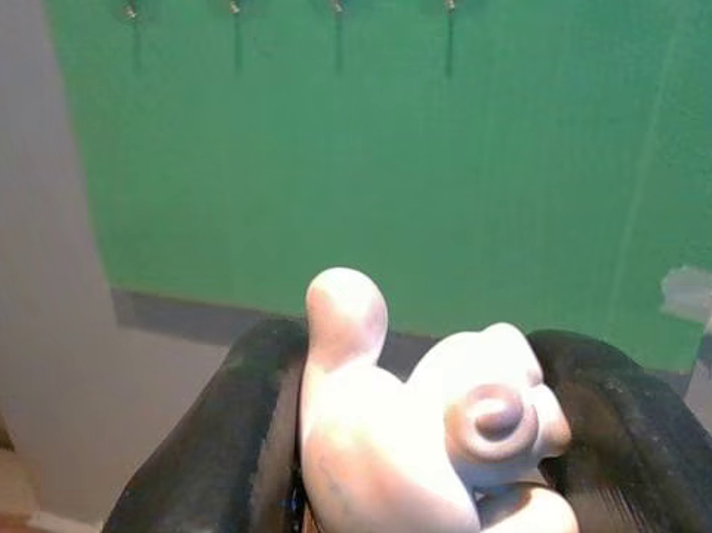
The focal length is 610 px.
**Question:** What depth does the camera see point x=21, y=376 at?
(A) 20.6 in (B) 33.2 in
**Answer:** (B)

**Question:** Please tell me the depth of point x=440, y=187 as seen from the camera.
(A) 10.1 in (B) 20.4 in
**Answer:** (B)

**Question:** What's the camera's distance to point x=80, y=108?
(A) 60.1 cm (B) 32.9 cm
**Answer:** (A)

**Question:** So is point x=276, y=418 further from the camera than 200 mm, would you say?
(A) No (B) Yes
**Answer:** (A)

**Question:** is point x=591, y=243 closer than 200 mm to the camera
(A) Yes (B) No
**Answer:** (B)

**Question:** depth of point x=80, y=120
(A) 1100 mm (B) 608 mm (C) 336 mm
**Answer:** (B)

